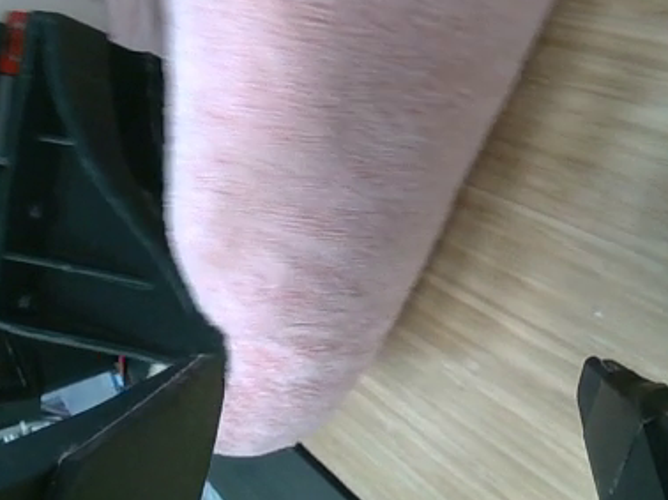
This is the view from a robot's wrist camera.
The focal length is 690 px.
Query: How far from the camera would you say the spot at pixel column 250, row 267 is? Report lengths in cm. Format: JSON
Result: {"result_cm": 18.2}
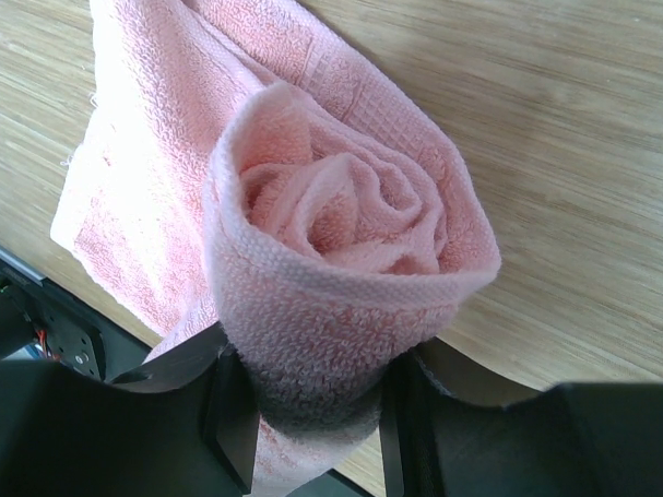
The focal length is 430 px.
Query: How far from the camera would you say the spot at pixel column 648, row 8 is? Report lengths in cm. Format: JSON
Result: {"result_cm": 9.9}
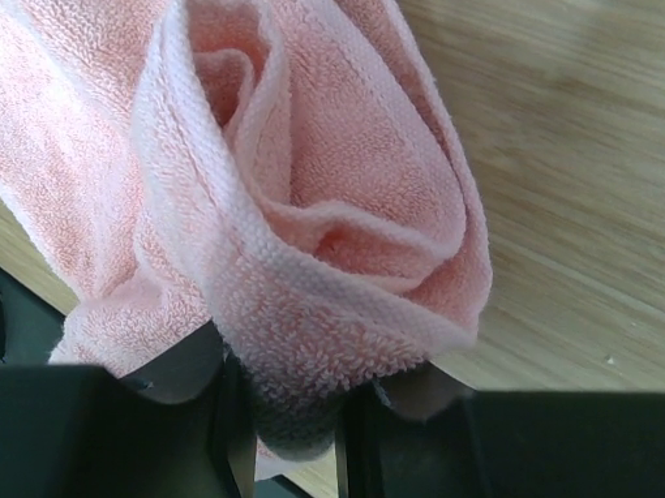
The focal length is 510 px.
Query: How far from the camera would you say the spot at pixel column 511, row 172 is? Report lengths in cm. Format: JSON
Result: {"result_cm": 13.1}
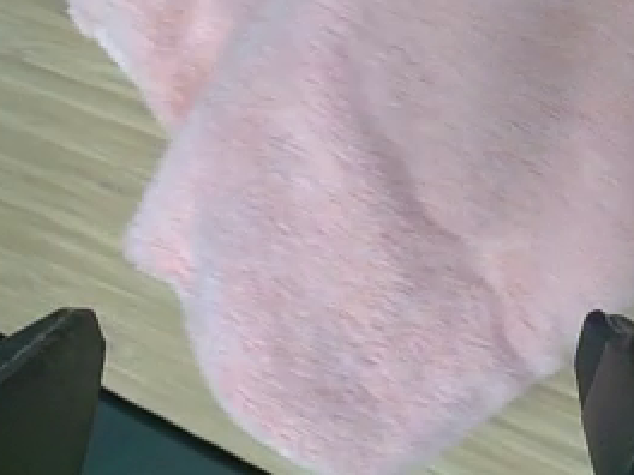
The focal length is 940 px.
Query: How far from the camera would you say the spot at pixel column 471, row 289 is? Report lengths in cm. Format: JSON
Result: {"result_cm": 24.1}
